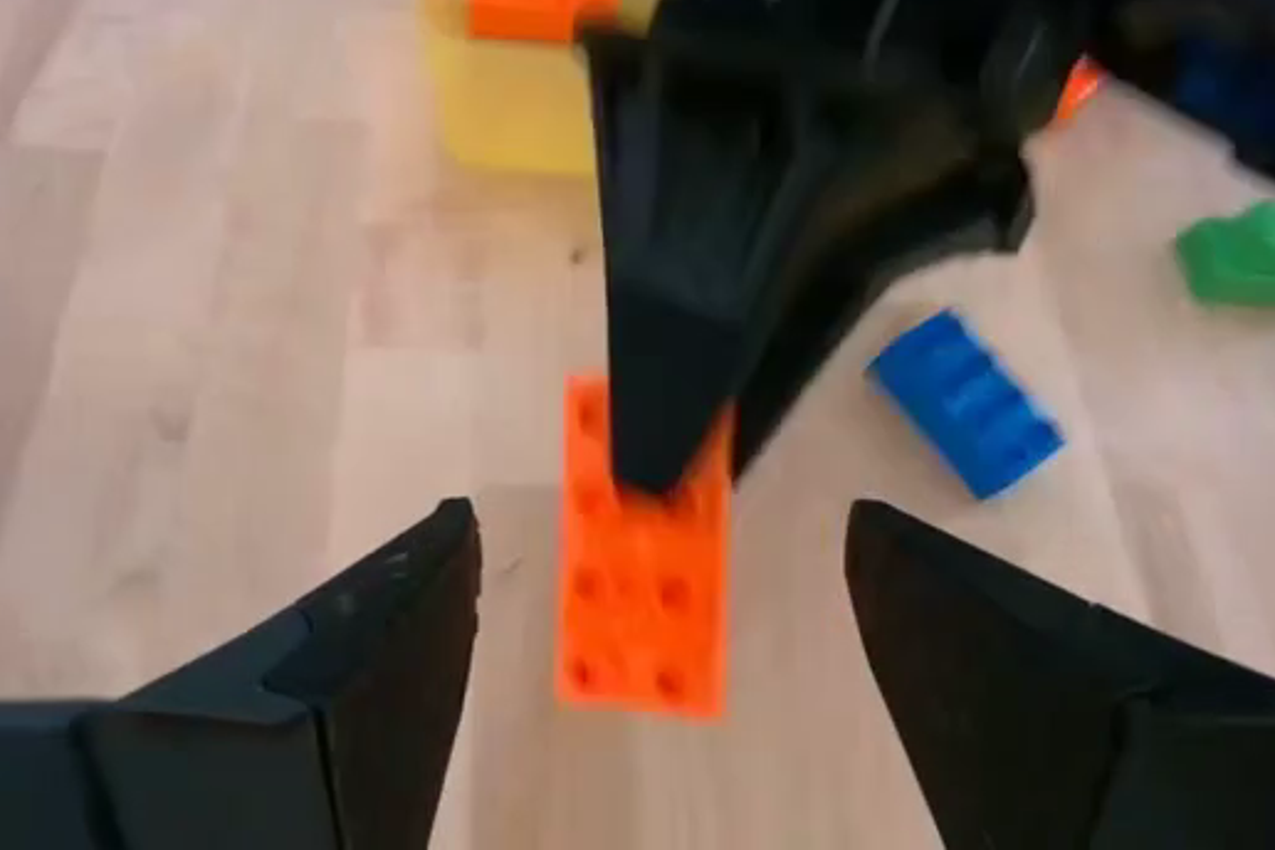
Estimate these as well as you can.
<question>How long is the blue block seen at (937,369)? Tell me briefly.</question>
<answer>Roughly 2.4 inches.</answer>
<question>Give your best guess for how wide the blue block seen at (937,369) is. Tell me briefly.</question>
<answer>Looks like 1.4 inches.</answer>
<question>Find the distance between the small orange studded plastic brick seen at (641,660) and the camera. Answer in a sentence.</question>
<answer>Its depth is about 5.1 inches.</answer>
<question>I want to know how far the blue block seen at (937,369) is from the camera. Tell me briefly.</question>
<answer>Close to 11.2 inches.</answer>
